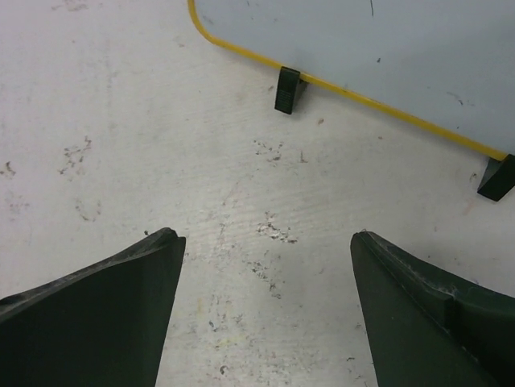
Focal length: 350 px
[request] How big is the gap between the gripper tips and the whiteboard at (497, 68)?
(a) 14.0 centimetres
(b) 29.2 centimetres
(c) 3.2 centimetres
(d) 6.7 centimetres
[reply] (a)
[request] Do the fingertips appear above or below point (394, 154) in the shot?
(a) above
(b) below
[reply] (b)
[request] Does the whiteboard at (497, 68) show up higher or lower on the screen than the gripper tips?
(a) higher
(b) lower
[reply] (a)
